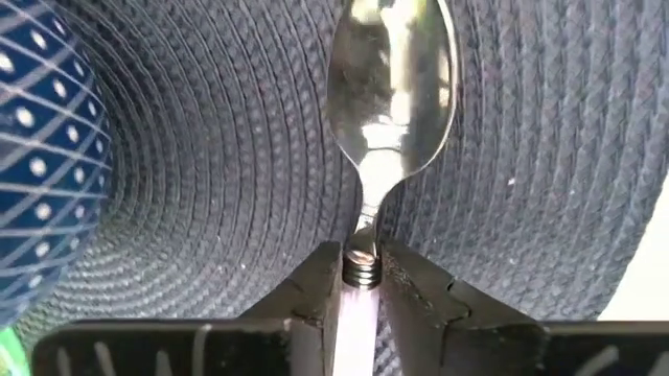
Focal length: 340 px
The sideways correction needed to align the end effector with the pale lilac handle at (356,329) is 0.003 m to the left.
In my own camera frame, to point at the pale lilac handle at (356,329) I have to go down.
Measured from the camera, the pale lilac handle at (356,329) is 0.101 m away.
